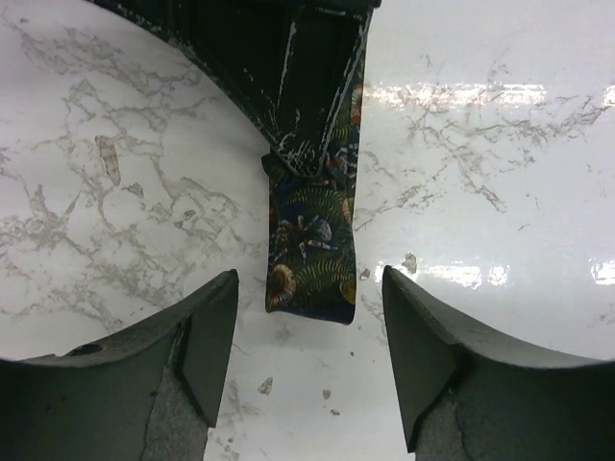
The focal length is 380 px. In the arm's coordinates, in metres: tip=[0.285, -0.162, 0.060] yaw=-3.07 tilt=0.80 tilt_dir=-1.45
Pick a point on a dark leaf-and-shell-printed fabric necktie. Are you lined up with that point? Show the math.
Dark leaf-and-shell-printed fabric necktie: pixel (312, 264)
Going straight down, the gripper lands at: (311, 272)
Offset right in the picture ≈ 0.000 m
Offset up in the picture ≈ 0.003 m
Picture right, in the arm's axes = (cos(yaw), sin(yaw)) = (cos(-3.07), sin(-3.07)) = (-0.997, -0.072)
Picture up, in the arm's axes = (-sin(yaw), cos(yaw)) = (0.072, -0.997)
Move = offset right * picture right + offset up * picture up = 0.000 * (-0.997, -0.072) + 0.003 * (0.072, -0.997) = (0.000, -0.003) m
Target = tip + move = (0.285, -0.162) + (0.000, -0.003) = (0.285, -0.165) m
Distance to move = sqrt(0.000^2 + (-0.003)^2) = 0.003 m
Lined up (within 0.02 m)? 0.003 < 0.02, so yes
